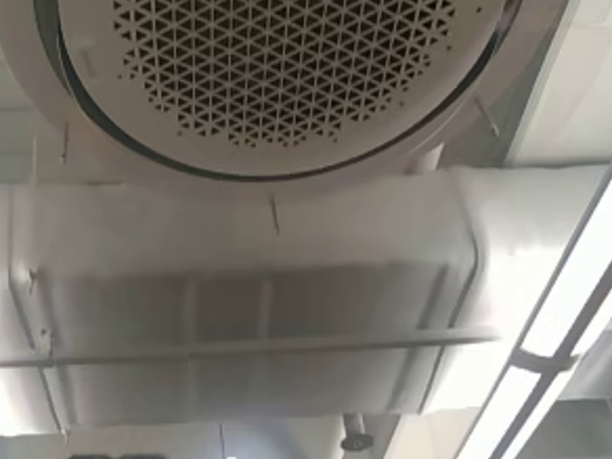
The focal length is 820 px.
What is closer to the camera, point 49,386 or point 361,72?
point 361,72

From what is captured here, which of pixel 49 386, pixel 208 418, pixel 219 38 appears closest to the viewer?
pixel 219 38

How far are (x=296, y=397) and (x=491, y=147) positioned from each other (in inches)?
43.01

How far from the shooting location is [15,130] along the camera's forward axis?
2764 mm

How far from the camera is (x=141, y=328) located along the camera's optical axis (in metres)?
2.518

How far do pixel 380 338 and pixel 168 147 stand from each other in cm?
123.8

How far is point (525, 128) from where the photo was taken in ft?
8.685

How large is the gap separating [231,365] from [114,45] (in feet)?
4.822

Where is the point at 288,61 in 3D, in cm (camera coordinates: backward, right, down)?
(-159.1, -3.9, -31.8)

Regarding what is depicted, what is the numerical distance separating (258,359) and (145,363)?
14.94 inches

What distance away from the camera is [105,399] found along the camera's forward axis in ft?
9.219

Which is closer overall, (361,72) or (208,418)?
(361,72)

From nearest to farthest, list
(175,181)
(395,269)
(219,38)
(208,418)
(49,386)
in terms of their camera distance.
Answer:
(219,38), (175,181), (395,269), (49,386), (208,418)

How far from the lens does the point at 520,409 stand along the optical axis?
279.8 cm

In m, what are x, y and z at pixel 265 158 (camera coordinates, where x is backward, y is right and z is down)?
(-1.785, -0.093, -0.152)

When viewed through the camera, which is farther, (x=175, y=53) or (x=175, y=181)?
(x=175, y=181)

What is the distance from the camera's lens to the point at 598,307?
2379mm

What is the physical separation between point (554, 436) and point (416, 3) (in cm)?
373.0

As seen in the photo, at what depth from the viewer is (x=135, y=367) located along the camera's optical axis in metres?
2.670

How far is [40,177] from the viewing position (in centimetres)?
251.8

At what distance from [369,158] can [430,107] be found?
180 mm

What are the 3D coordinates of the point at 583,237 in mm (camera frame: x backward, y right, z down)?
(-2183, 700, 26)

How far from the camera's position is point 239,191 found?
1.865 meters
